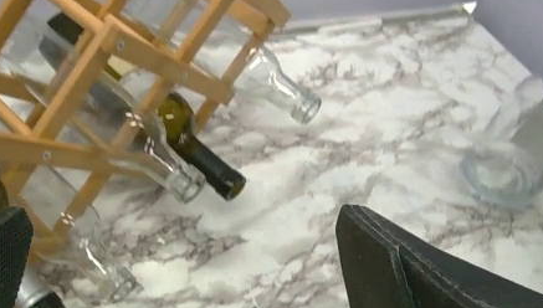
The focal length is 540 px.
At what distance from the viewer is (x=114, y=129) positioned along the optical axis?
0.465 meters

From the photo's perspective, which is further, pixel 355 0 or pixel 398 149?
pixel 355 0

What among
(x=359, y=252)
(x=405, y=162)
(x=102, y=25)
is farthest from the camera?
(x=405, y=162)

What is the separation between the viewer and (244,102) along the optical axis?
2.362 feet

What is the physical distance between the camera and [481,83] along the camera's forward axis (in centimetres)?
84.9

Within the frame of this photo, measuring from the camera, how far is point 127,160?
1.468 feet

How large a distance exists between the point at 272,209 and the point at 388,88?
0.294 m

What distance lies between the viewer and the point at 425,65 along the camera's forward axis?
0.853 metres

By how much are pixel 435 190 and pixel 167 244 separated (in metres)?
0.336

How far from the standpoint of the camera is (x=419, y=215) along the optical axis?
649 millimetres

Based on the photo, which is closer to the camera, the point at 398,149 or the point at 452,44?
the point at 398,149

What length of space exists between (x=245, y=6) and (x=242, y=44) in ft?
0.134

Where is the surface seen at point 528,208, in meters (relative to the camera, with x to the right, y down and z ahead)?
(0.310, 0.066, 0.694)

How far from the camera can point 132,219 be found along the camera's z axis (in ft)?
1.848

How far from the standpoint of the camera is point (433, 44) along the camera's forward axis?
2.940 ft

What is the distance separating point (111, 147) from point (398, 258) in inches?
14.73

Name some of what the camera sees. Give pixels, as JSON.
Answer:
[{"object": "rack", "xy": [51, 82]}, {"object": "clear glass bottle", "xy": [536, 137]}]

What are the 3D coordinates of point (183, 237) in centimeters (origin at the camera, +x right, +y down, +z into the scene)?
(-9.4, 8.8, 56.3)
